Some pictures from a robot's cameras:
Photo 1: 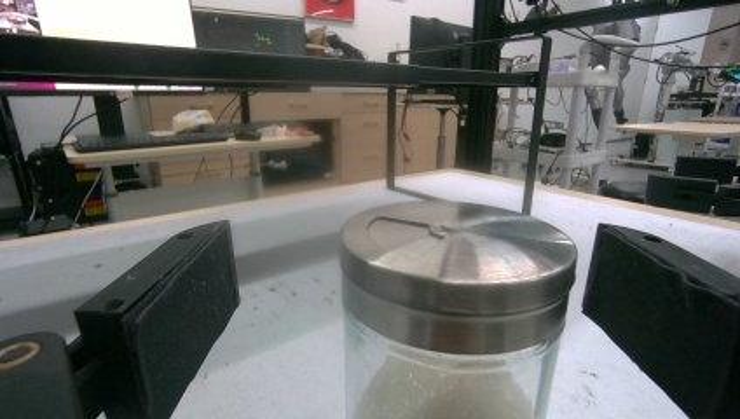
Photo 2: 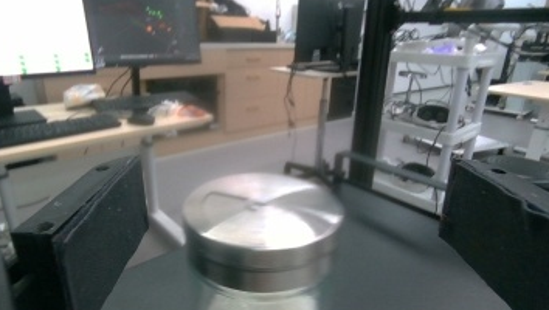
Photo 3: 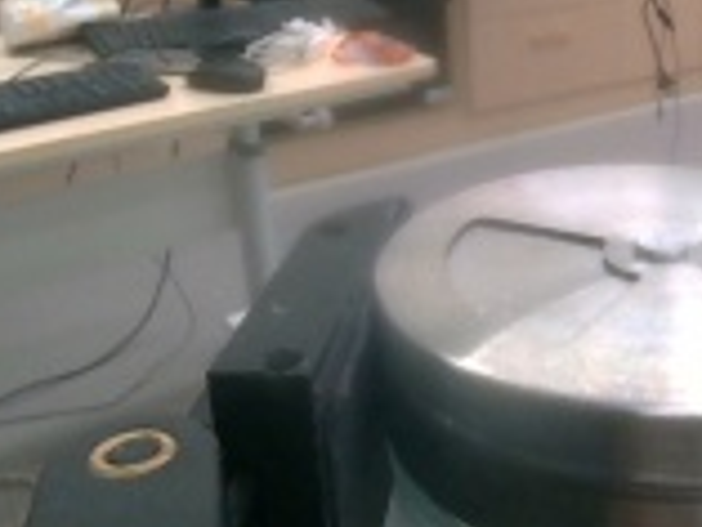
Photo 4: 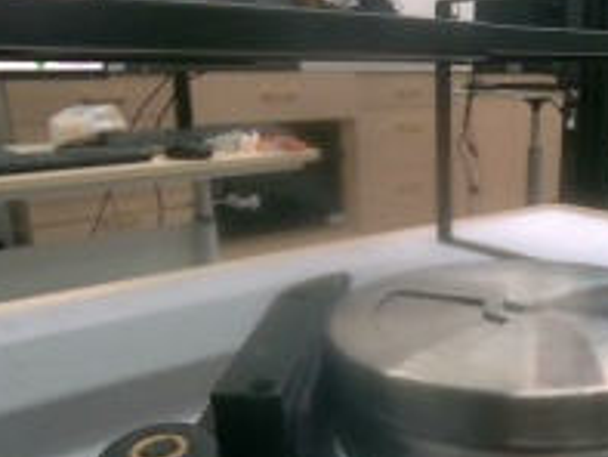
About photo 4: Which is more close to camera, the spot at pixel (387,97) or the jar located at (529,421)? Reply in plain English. The spot at pixel (387,97) and the jar located at (529,421) differ in depth, and the closer of them is the jar located at (529,421).
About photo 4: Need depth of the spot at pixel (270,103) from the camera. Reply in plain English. Measured from the camera, the spot at pixel (270,103) is 2795mm away.
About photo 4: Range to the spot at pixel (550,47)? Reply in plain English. The depth of the spot at pixel (550,47) is 289mm.
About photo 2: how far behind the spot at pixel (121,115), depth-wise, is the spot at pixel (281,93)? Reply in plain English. The depth gap between the spot at pixel (121,115) and the farther spot at pixel (281,93) is 1877mm.
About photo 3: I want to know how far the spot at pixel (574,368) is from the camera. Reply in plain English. Measured from the camera, the spot at pixel (574,368) is 73mm away.
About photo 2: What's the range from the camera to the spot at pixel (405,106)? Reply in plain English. The z-distance from the camera to the spot at pixel (405,106) is 1800mm.
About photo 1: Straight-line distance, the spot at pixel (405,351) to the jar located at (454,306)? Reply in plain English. The real-world distance between the spot at pixel (405,351) and the jar located at (454,306) is approximately 14mm.
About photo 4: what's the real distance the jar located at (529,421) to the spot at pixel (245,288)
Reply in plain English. The direct distance between the jar located at (529,421) and the spot at pixel (245,288) works out to 367mm.
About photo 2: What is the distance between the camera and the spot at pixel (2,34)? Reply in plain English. The camera sees the spot at pixel (2,34) at a depth of 1009mm.
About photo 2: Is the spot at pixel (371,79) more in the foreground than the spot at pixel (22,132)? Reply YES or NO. NO
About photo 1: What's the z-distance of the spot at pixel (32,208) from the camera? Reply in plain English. The distance from the camera to the spot at pixel (32,208) comes out to 2203mm.
